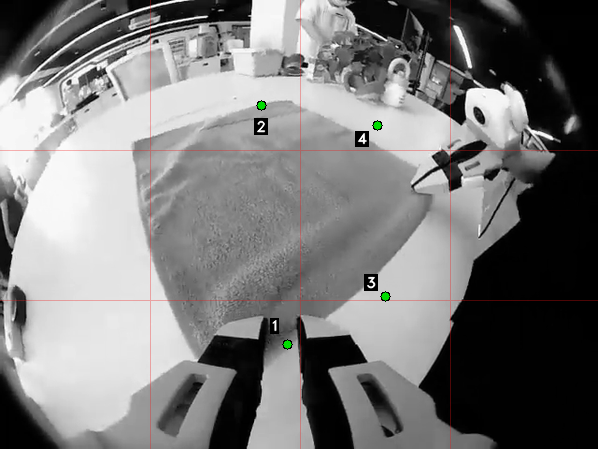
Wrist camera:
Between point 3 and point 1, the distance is eighty-seven millimetres.
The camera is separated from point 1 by one hundred sixteen millimetres.
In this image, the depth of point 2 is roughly three hundred sixty-five millimetres.
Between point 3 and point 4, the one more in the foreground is point 3.
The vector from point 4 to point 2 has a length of two hundred sixty-two millimetres.
